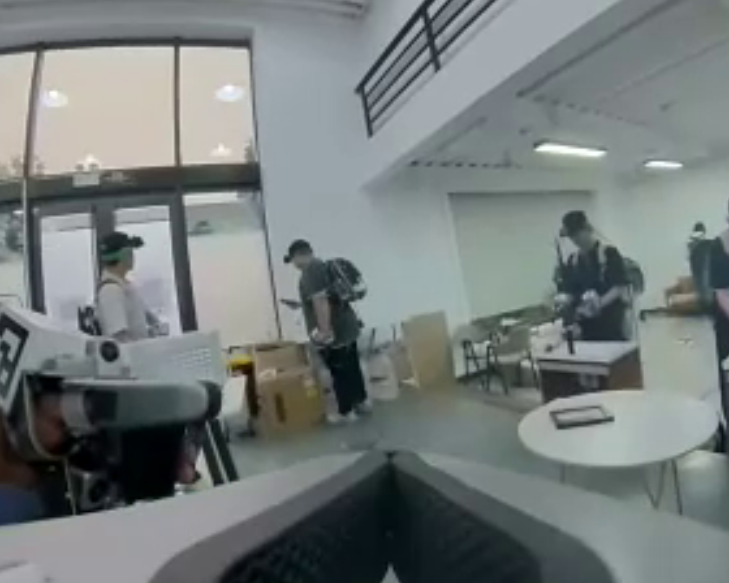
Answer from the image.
**Would you say the point at (269,76) sits under 1.8m away from the camera?**
no

**If I'm looking through this camera, how far away is the point at (472,381)? Measure in metres.**
about 4.89m

**What depth does the camera see the point at (378,97) at? Measure in metres.**
about 4.23m

**Camera distance of the point at (50,402)? Measure in metres.**
about 0.22m

**Would you say the point at (592,277) sits under 1.5m away from the camera?**
no

**More than 3m between the camera and the point at (217,295)?**
yes

**the depth at the point at (540,131)? Measure in metres.**
about 3.97m

**distance the point at (378,97) and the point at (217,295)
Measure in metres.**
about 2.91m

